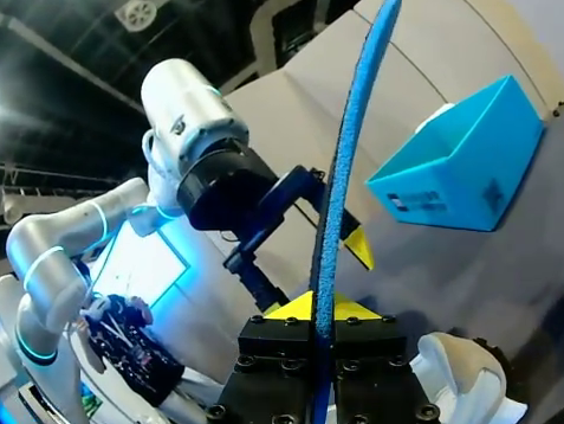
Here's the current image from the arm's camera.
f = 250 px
- which of pixel [410, 114] and the insole at [345, 164] does the camera see from farther away
= pixel [410, 114]
- How far does the camera sit from pixel [311, 106] (m)? Roughly is fine. Leave out the unit.
= 1.8
- Along the viewing direction, how far away is pixel [187, 389] (m)? Roughly is fine. Leave out the unit.
= 1.1
- What's the distance to pixel [319, 70] from the camera position (m)? Roughly is fine. Leave out the unit.
= 1.7
- Which one is deeper in the image, pixel [285, 142] or pixel [524, 236]?
= pixel [285, 142]
- Need depth of pixel [419, 277] from the camera. [m] Roughly is fine. Leave out the unit.
= 0.4
